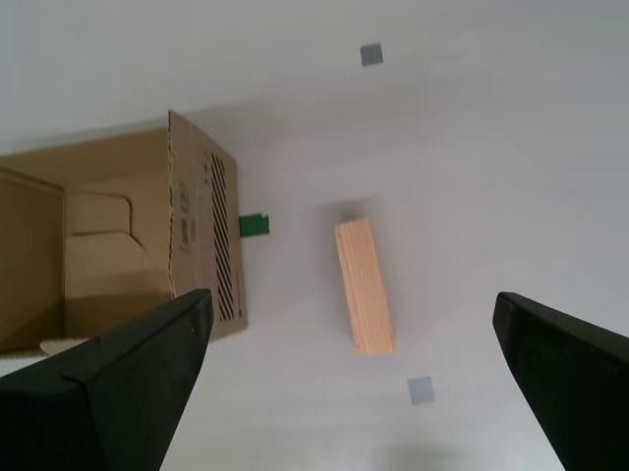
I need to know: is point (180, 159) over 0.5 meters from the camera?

No

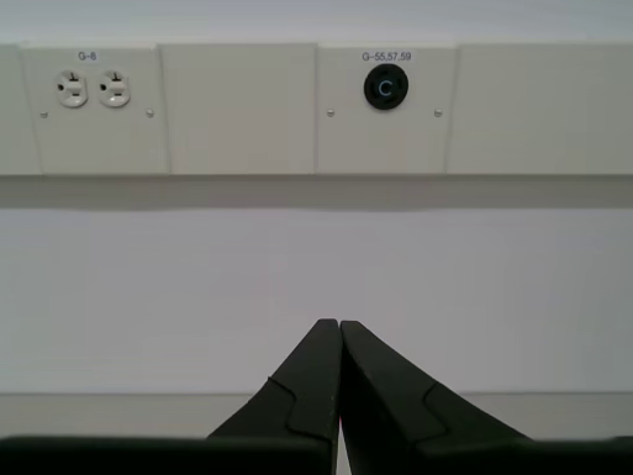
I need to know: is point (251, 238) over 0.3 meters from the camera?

Yes

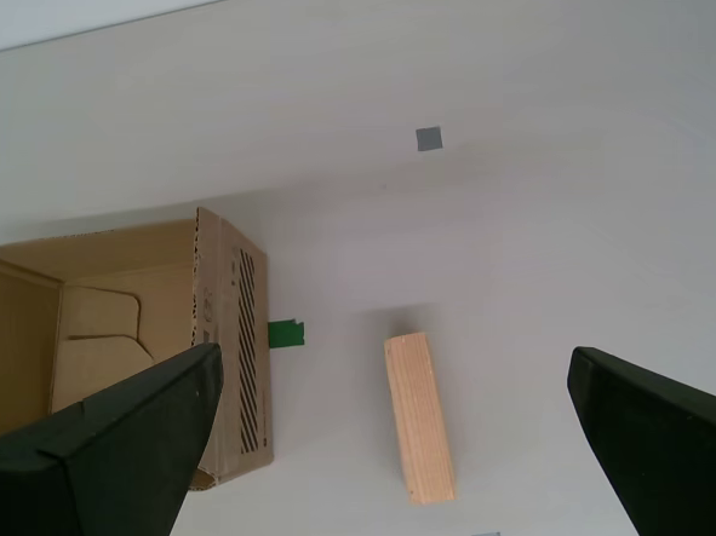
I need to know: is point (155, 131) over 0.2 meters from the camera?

Yes

